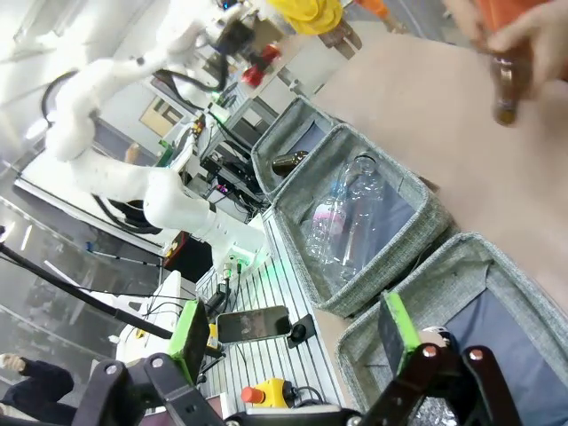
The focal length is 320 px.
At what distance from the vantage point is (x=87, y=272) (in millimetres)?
3176

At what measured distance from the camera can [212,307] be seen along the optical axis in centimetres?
99.5

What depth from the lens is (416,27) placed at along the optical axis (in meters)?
1.749

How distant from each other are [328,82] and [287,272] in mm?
609

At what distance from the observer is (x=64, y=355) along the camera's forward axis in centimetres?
233.3

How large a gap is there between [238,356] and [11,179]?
3.588m

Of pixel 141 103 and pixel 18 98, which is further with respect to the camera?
pixel 141 103

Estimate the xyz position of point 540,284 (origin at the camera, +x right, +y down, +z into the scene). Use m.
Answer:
(0.297, 0.076, 0.285)

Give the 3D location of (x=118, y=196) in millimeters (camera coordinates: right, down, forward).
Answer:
(-438, -60, 773)

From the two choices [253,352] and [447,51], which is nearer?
[447,51]

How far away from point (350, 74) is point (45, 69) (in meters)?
3.401

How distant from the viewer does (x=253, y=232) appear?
101.8 centimetres

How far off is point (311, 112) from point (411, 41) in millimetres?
349

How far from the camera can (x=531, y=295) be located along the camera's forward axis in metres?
0.234

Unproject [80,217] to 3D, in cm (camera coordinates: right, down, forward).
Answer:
(-224.5, -1.6, 305.4)

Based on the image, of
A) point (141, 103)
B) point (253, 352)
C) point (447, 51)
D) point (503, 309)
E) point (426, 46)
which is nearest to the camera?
point (503, 309)

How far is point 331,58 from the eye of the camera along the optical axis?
2.137 m

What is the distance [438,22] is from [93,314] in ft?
12.979

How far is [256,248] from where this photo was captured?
101.4cm

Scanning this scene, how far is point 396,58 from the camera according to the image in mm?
745

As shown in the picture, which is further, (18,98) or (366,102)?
(18,98)

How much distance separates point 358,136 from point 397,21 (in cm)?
229.1

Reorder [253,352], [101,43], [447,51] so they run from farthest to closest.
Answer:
[101,43], [253,352], [447,51]
